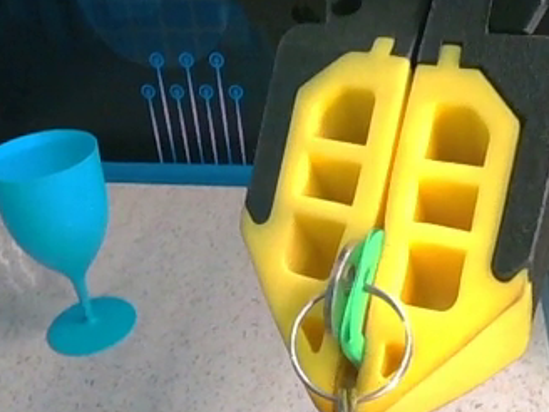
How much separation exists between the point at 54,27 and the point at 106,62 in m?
0.069

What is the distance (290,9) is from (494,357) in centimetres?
8.3

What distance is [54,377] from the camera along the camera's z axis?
53.0 cm

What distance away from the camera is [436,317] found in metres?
0.103

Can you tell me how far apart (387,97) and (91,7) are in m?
0.727

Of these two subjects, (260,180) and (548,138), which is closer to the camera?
(548,138)

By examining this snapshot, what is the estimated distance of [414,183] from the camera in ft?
0.354

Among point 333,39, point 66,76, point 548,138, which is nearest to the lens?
point 548,138

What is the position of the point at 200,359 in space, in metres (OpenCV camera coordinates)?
(-0.059, 0.123, 0.529)

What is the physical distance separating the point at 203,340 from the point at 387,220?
459mm

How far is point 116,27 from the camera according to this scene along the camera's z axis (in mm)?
777

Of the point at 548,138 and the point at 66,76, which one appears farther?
the point at 66,76

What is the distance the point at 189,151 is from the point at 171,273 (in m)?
0.242

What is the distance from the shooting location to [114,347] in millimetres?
553

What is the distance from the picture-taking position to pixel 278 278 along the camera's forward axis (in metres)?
0.115

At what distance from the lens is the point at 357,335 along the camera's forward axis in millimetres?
104

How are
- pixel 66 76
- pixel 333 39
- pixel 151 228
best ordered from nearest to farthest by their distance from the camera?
pixel 333 39, pixel 151 228, pixel 66 76

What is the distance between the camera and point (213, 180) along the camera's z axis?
0.806 m

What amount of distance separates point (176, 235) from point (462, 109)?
604 mm

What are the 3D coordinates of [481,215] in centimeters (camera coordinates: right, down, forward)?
(3.3, 0.1, 10.2)

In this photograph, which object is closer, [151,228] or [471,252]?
[471,252]

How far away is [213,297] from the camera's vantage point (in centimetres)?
59.8

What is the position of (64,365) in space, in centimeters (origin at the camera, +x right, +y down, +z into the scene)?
(-16.9, 13.0, 54.2)
